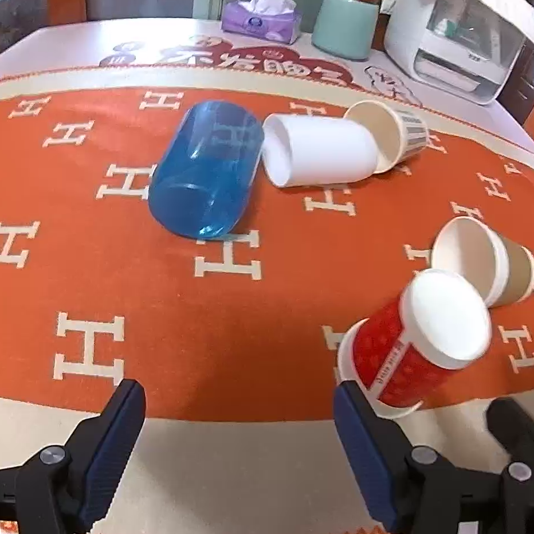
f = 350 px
Input: What's the blue plastic cup located at (203, 176)'s width?
Output: It measures about 0.067 metres.
